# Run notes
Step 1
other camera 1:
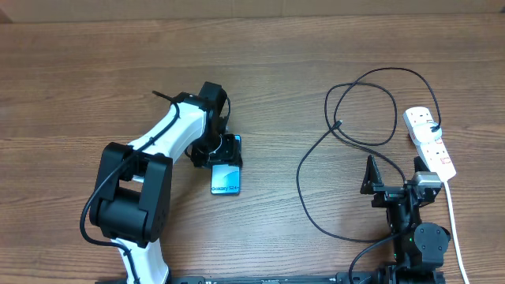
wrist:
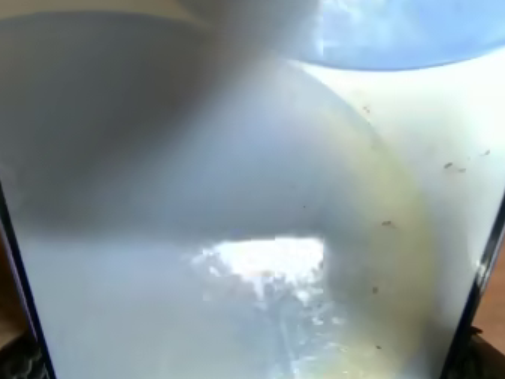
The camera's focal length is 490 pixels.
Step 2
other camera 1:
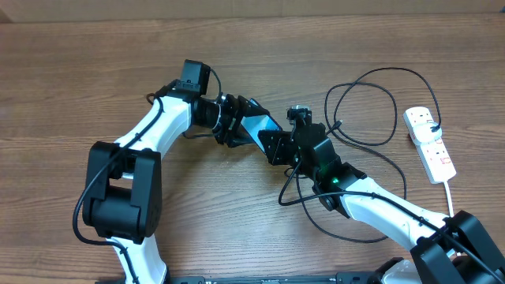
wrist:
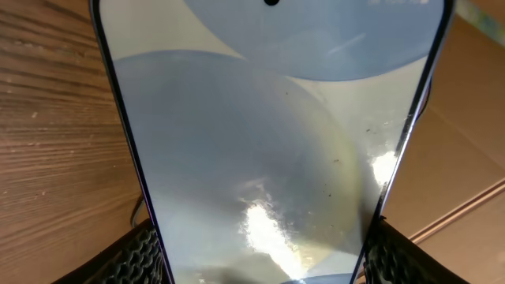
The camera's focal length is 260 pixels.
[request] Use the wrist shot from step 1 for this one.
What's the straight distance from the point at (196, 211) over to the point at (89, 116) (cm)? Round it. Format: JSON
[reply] {"estimate_cm": 2}
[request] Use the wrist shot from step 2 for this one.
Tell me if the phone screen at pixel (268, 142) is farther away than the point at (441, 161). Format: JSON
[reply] {"estimate": false}
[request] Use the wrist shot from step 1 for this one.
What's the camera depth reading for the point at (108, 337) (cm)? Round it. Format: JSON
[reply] {"estimate_cm": 8}
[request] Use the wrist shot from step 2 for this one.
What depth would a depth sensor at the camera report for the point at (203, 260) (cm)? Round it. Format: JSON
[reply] {"estimate_cm": 10}
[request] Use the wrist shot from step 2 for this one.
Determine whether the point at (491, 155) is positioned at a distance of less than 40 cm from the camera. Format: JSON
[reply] {"estimate": false}
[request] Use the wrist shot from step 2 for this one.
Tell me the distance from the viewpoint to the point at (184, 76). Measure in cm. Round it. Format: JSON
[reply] {"estimate_cm": 6}
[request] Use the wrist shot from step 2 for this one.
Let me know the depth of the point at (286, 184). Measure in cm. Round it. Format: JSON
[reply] {"estimate_cm": 8}
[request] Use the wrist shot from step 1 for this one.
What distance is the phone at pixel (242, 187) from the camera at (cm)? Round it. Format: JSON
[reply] {"estimate_cm": 7}
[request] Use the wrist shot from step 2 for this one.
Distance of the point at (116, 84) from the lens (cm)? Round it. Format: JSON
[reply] {"estimate_cm": 6}
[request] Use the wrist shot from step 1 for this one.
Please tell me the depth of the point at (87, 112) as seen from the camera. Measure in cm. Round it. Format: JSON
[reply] {"estimate_cm": 6}
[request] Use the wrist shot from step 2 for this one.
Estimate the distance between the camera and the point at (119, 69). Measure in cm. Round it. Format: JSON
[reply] {"estimate_cm": 6}
